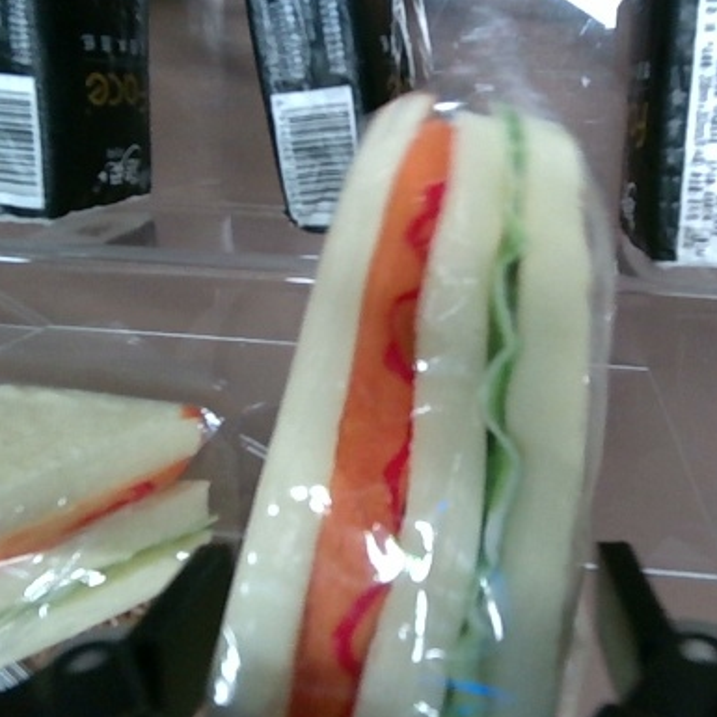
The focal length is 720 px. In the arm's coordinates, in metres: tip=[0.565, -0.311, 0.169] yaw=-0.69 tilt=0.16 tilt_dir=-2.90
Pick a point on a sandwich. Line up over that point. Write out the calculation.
Sandwich: at (419, 462)
Spot straight below the gripper: (483, 331)
Gap right in the picture ≈ 0.007 m, ignoring height (the point only appears left of the landing spot because of the viewpoint)
Gap up in the picture ≈ 0.041 m, ignoring height (the point only appears below the landing spot because of the viewpoint)
Picture right, in the arm's axes = (cos(yaw), sin(yaw)) = (cos(-0.69), sin(-0.69)) = (0.771, -0.637)
Picture up, in the arm's axes = (-sin(yaw), cos(yaw)) = (0.637, 0.771)
Move = gap right × picture right + gap up × picture up = 0.007 × (0.771, -0.637) + 0.041 × (0.637, 0.771) = (0.032, 0.027) m
Target = tip + move = (0.565, -0.311) + (0.032, 0.027) = (0.597, -0.284) m
Distance to move = √(0.032² + 0.027²) = 0.042 m
Lined up already (within 0.02 m)? 0.042 ≥ 0.02, so no
